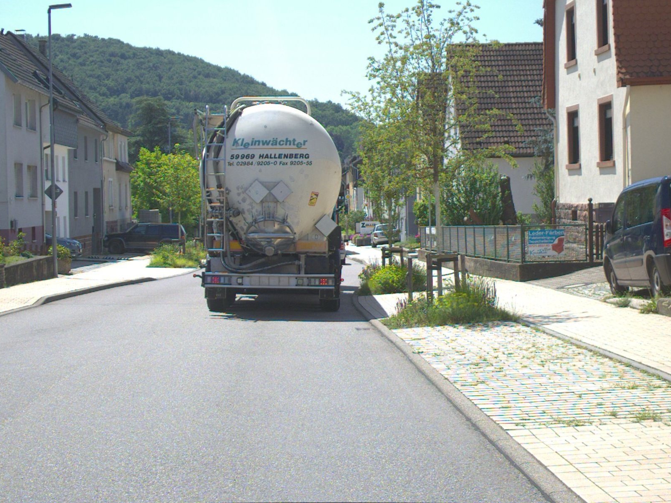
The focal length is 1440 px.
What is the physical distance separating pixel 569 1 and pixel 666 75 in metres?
9.28

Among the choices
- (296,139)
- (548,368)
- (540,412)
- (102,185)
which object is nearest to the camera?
(540,412)

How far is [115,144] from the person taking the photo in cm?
7971

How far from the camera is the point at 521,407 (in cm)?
1183

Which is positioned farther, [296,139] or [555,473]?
[296,139]

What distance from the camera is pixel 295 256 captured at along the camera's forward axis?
82.7 feet

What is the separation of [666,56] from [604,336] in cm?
1649

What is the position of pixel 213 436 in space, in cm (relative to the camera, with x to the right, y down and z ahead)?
(-88, 132, 1032)

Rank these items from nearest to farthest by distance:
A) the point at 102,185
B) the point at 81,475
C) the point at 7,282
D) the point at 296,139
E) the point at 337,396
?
the point at 81,475 → the point at 337,396 → the point at 296,139 → the point at 7,282 → the point at 102,185

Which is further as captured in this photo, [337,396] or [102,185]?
[102,185]

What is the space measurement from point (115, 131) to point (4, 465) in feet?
229

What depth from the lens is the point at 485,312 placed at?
848 inches

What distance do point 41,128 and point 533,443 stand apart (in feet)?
163

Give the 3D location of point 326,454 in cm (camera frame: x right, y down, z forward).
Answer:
(-6, 134, 959)

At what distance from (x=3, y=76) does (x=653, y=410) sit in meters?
45.0

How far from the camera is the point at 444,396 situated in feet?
42.6

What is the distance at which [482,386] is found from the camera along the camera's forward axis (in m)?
13.4

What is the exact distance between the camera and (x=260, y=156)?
80.4ft

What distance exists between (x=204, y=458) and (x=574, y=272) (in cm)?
2449

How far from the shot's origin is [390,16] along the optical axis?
22.2 meters

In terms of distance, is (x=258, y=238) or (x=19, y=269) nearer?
(x=258, y=238)

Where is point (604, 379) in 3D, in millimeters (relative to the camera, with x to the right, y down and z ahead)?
(2521, 1191, 13470)

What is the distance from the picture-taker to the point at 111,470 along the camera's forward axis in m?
8.86
